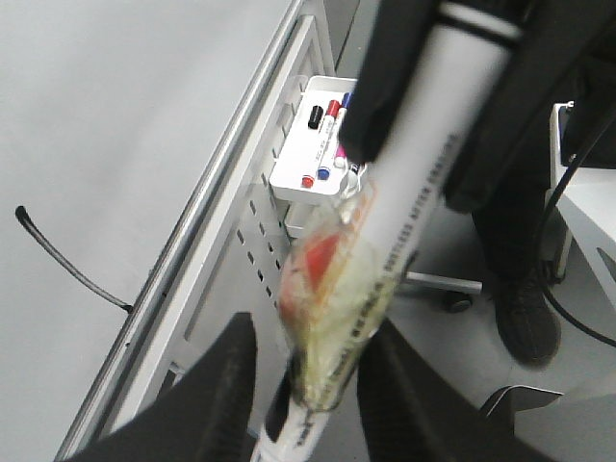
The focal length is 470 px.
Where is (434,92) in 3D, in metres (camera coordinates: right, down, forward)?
(0.021, -0.020, 0.079)

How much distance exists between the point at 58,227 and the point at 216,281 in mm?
212

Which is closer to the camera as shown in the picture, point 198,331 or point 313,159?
point 198,331

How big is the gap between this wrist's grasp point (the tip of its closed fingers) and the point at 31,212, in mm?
193

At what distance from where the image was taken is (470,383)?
109.0cm

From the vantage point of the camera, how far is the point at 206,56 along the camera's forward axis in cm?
38.8

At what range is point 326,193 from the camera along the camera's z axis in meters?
0.552

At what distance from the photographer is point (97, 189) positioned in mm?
287

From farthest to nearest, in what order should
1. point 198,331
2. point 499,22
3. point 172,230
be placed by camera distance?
1. point 198,331
2. point 172,230
3. point 499,22

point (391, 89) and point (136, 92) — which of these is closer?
point (391, 89)

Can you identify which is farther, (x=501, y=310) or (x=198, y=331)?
(x=501, y=310)

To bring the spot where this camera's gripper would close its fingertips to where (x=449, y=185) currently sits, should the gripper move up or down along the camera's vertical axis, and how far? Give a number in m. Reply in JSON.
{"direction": "up", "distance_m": 0.038}

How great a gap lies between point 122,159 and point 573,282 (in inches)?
46.91

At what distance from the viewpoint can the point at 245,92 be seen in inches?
18.38

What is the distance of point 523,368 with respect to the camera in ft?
3.584

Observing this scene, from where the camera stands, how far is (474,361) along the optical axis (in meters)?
1.118

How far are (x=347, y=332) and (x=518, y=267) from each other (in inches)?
41.07

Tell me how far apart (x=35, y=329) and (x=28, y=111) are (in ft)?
0.373

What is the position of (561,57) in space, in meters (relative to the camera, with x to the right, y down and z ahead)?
(0.038, -0.023, 0.073)

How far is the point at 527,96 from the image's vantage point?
0.074 m

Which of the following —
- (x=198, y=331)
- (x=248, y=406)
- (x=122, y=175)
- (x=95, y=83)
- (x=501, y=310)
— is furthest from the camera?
(x=501, y=310)

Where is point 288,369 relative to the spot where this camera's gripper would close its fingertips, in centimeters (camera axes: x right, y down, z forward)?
(-0.5, 0.6, 0.1)

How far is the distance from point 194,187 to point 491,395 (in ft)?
3.080

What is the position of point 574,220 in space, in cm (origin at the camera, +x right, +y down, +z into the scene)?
(25.4, 0.9, 45.8)

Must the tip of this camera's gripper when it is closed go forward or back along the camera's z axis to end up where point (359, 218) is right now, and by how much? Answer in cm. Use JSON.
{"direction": "back", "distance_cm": 2.3}

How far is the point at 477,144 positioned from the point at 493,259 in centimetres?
106.1

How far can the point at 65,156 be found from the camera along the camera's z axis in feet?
0.859
